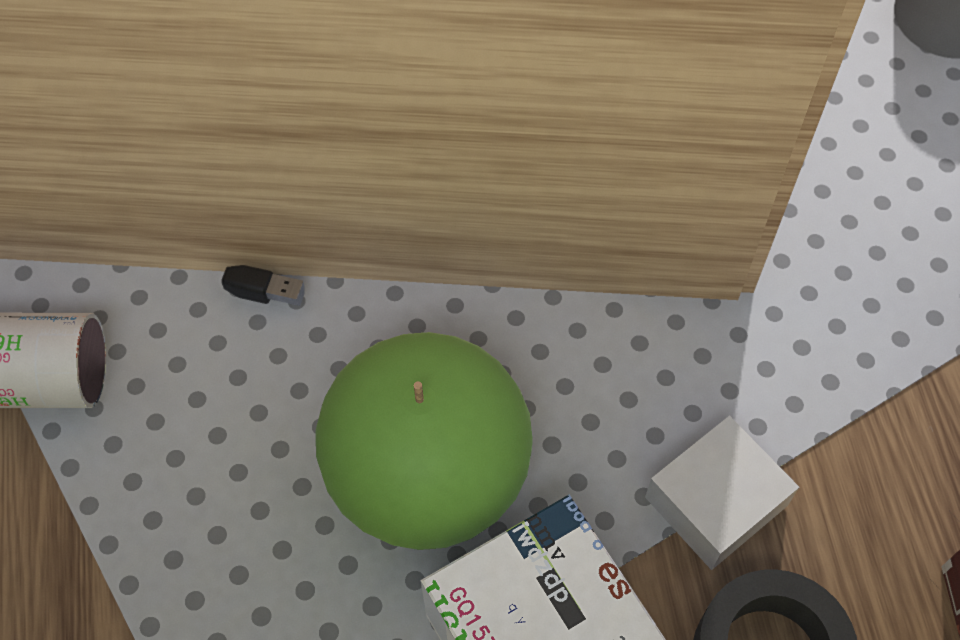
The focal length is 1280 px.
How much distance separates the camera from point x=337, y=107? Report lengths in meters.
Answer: 0.383 meters
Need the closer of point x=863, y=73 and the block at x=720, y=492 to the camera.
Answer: the block at x=720, y=492
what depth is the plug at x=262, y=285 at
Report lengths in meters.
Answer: 0.463 meters
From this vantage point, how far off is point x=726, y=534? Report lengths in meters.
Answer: 0.411 meters
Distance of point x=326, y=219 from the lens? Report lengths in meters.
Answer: 0.440 meters
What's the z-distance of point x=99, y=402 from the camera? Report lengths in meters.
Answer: 0.454 meters
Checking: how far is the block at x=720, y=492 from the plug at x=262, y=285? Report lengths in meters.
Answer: 0.178 meters
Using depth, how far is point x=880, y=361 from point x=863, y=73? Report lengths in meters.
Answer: 0.130 meters
